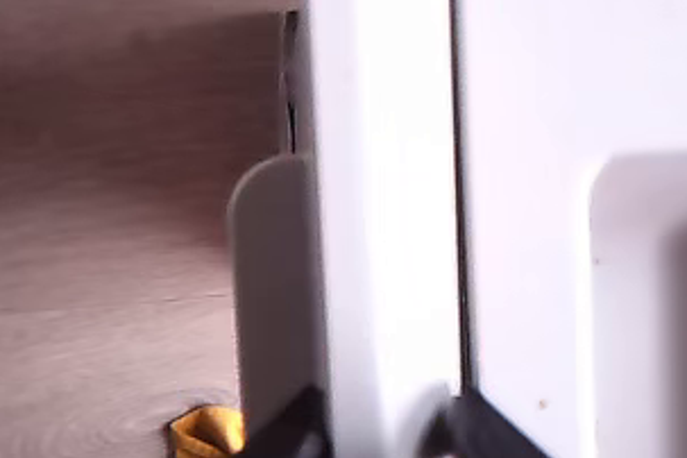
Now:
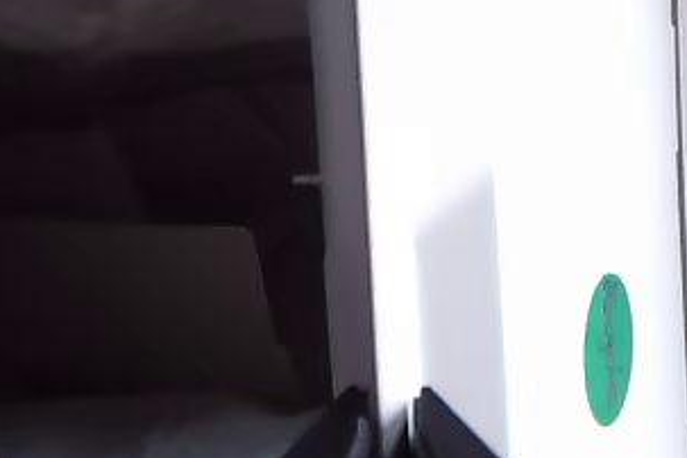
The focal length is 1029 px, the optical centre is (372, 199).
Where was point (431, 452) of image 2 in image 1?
on the gripper
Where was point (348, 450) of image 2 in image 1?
on the gripper
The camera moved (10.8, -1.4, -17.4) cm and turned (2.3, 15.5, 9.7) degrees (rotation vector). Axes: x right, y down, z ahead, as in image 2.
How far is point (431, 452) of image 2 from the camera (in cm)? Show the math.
Same point in image 1: it moves with the camera, so can't triangulate
Estimated depth ≈ 11.0 cm
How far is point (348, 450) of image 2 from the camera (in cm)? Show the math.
Same point in image 1: it moves with the camera, so can't triangulate
Estimated depth ≈ 11.0 cm
